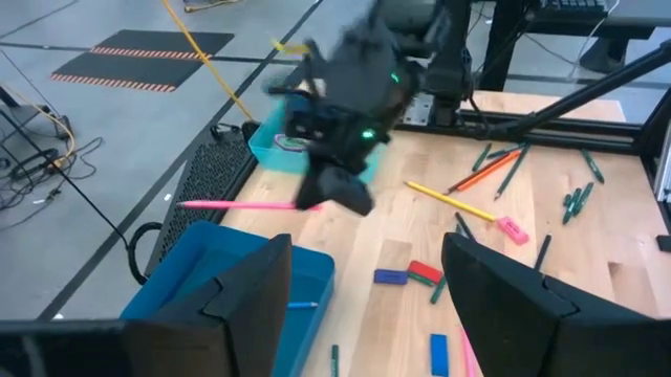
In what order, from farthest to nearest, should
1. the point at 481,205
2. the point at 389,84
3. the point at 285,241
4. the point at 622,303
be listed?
the point at 481,205
the point at 622,303
the point at 389,84
the point at 285,241

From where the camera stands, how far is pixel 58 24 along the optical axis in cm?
409.1

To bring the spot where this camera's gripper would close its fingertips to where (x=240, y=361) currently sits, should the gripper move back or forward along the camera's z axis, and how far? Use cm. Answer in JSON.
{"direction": "back", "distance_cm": 4.5}

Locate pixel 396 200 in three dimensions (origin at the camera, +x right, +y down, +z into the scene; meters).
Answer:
(0.108, 0.016, 0.623)

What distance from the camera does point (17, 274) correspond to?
1.65 meters

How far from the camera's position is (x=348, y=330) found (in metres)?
0.47

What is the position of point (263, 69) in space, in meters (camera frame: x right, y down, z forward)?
(-0.636, -1.045, 2.890)

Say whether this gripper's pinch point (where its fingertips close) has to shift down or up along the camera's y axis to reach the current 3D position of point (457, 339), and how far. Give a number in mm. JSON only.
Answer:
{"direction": "down", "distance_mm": 179}

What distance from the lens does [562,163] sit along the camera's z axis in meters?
0.64

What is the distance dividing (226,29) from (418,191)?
3.62 m

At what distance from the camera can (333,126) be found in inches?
13.84

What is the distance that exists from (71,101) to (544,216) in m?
3.55

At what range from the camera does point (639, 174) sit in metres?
0.61

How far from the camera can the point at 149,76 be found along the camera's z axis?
2985 mm

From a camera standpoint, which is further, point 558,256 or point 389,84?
point 558,256

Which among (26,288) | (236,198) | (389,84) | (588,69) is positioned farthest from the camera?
(588,69)

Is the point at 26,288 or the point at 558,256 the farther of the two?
the point at 26,288

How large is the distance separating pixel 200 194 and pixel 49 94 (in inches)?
115.10

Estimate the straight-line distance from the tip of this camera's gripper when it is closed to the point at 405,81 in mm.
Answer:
261

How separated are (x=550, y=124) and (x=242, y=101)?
7.549 feet

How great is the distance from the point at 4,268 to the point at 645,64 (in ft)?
8.28

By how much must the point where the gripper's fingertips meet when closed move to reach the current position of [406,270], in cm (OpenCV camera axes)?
(9.6, 10.4, 41.9)

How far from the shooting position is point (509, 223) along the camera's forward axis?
0.56 metres

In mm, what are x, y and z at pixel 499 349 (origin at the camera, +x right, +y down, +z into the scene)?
(37, 36, 77)

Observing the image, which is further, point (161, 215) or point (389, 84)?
point (161, 215)

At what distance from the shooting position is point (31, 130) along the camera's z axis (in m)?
2.56

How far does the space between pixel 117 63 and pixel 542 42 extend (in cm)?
377.4
